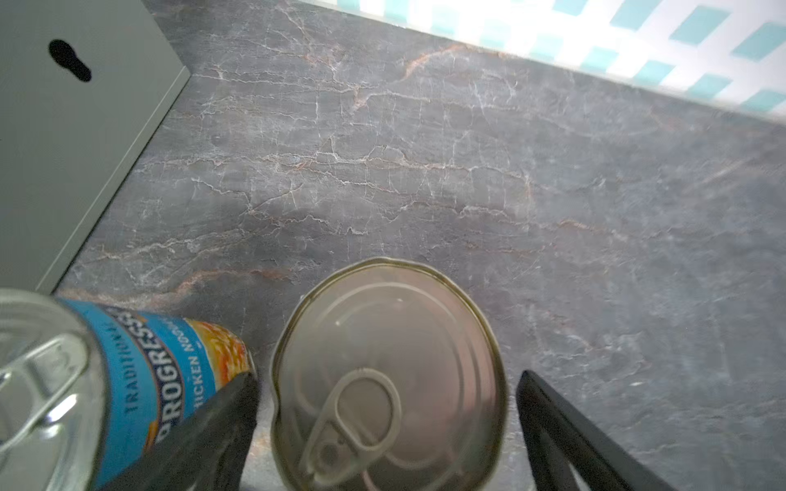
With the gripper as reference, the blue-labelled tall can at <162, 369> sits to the left.
